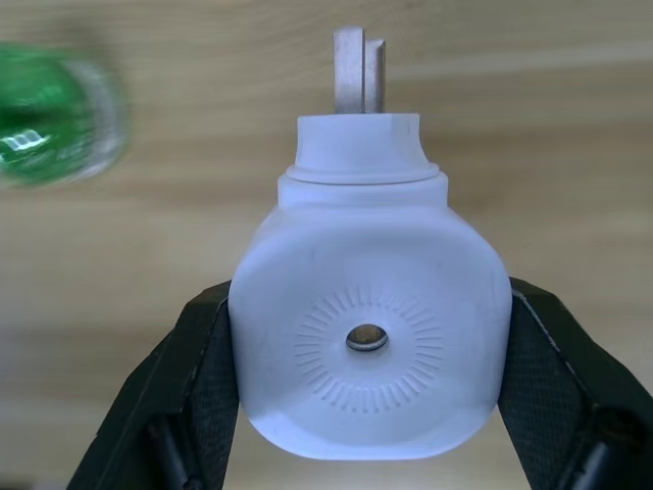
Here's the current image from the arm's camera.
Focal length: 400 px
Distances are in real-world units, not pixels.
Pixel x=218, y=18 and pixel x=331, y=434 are 15 cm apart.
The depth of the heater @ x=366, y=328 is 8 cm.
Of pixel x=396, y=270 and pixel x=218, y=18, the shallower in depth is pixel x=396, y=270.
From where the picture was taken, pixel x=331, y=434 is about 8 cm away.
